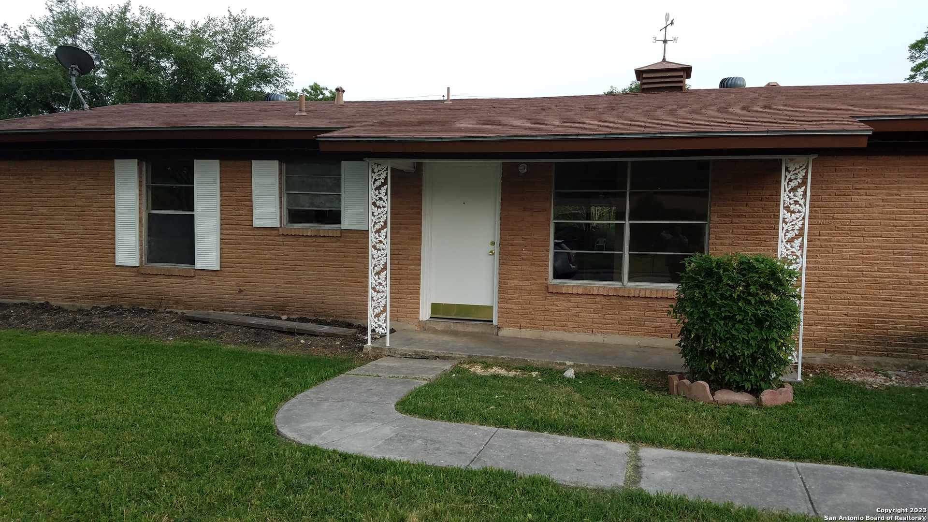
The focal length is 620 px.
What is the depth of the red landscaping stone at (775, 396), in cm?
575.4
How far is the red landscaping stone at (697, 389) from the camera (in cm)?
588.9
